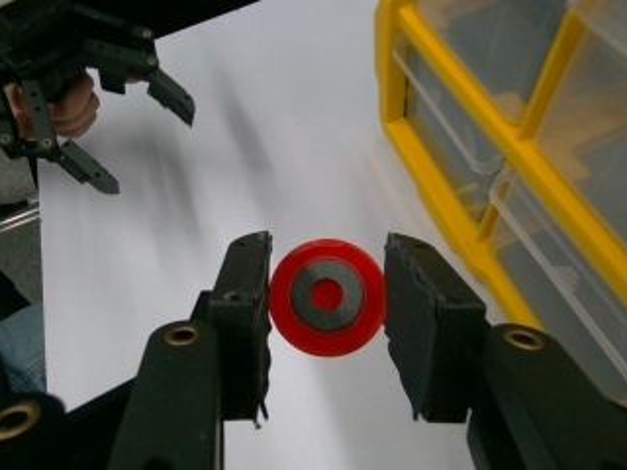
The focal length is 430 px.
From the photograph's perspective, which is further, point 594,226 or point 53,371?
point 53,371

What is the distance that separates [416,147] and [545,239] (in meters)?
0.147

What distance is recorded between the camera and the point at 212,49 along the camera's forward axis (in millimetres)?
461

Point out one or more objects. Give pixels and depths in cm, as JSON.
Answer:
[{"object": "yellow plastic drawer cabinet", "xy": [547, 185], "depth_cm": 19.0}]

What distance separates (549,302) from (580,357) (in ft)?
0.097

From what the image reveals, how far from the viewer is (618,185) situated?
16.2cm

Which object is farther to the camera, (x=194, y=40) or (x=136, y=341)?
(x=194, y=40)

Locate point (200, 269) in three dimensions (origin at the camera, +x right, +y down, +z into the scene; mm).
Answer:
(-88, 27, 326)

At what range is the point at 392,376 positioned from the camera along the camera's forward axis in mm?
270

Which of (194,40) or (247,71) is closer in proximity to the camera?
(247,71)

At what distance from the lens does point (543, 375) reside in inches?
2.41

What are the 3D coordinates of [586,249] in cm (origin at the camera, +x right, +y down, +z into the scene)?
(11.0, 0.6, 17.9)

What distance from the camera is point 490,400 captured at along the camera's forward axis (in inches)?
2.72

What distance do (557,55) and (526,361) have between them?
14.3 centimetres

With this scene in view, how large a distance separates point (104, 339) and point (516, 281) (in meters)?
0.284

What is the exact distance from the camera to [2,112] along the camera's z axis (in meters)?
0.241

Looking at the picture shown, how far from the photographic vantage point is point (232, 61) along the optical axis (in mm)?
446

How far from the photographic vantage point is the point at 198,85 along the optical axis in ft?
1.423
